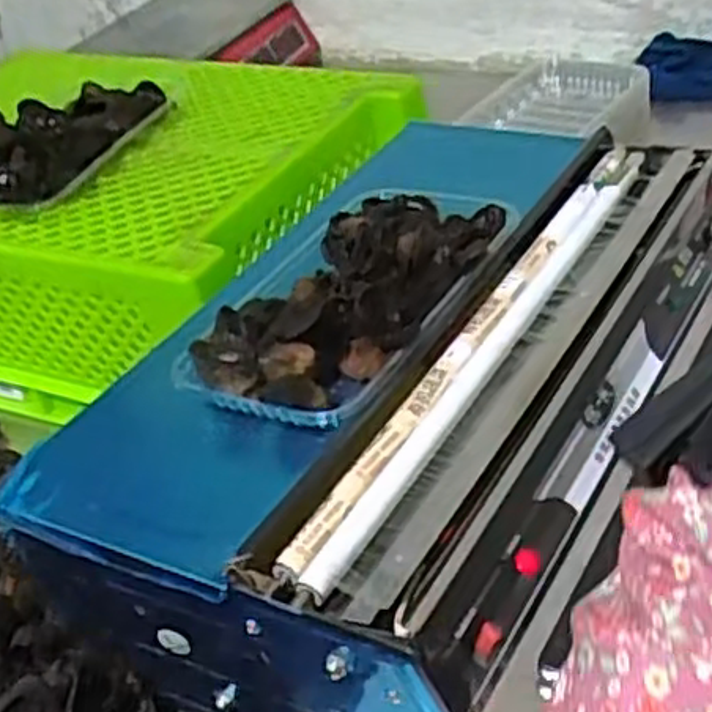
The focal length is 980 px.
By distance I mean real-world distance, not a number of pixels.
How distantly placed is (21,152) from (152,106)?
138mm

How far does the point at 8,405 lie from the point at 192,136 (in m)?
0.290

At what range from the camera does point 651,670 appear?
269 mm

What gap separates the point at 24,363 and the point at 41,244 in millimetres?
131

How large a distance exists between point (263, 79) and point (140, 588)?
60.7cm

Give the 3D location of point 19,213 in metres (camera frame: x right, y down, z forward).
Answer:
(-0.261, -0.110, 0.804)

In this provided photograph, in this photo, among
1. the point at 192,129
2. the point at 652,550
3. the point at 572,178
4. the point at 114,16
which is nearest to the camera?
the point at 652,550

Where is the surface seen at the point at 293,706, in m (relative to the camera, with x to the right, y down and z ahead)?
(-0.033, 0.184, 0.507)

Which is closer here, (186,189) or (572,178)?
(572,178)

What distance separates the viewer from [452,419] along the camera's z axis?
1.744 ft

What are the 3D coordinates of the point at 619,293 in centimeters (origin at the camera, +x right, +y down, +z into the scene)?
(16.1, -3.8, 58.8)

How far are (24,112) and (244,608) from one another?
0.541 metres

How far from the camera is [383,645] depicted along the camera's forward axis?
0.421m

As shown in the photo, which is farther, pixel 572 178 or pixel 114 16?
pixel 114 16

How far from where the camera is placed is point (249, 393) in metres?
0.558

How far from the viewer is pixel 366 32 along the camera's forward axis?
1523 millimetres

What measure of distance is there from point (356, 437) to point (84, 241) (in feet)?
1.173

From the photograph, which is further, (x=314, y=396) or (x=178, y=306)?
(x=178, y=306)

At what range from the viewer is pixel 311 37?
5.207ft

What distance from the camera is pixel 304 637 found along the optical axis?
449 mm

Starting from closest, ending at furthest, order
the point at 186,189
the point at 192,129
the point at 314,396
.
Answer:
the point at 314,396
the point at 186,189
the point at 192,129

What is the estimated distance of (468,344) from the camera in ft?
1.895

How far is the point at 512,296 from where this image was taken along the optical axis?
0.614 metres
